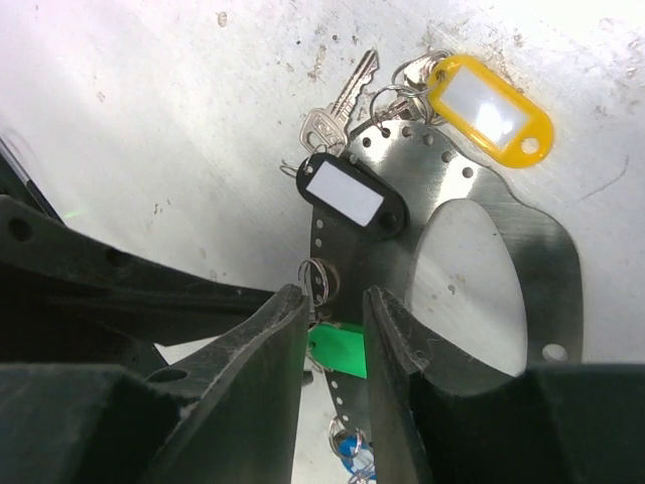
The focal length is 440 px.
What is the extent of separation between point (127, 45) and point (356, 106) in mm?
163

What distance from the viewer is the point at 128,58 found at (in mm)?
264

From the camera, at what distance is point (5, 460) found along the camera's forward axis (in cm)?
3.1

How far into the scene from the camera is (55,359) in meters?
0.153

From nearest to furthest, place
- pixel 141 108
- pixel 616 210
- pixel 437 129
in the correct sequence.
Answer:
pixel 616 210 < pixel 437 129 < pixel 141 108

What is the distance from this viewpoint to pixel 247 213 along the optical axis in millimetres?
239

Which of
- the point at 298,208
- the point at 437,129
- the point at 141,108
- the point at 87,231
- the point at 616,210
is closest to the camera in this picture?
the point at 616,210

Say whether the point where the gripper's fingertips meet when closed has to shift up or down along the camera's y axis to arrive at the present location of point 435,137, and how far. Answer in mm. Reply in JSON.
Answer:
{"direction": "up", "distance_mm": 58}

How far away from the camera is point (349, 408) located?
23.1 centimetres

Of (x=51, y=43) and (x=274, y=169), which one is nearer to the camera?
(x=274, y=169)

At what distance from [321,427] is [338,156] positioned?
15.6 centimetres

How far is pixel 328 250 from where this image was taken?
0.686 ft

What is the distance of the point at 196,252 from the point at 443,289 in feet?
0.533

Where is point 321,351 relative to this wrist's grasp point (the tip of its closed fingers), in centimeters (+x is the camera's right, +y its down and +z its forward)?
(-0.4, 3.7, 7.1)

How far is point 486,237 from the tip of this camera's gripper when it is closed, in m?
0.064

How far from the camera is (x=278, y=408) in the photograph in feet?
0.342

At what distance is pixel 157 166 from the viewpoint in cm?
27.7

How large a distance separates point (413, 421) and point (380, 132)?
13.3cm

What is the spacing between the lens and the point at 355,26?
173mm

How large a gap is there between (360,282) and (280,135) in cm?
8.0

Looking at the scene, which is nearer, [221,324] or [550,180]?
[550,180]

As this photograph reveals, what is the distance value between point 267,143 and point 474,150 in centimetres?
10.3

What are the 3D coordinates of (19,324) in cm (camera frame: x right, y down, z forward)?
(-9.6, 2.6, 14.2)

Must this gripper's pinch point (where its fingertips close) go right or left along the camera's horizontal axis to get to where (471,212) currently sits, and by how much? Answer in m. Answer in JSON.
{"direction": "right", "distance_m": 0.053}

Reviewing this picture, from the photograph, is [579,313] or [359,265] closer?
[579,313]

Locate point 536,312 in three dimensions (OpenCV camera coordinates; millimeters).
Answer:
(80, 26, 160)

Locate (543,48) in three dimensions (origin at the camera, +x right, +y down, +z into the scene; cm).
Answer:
(7.1, -6.2, 13.6)
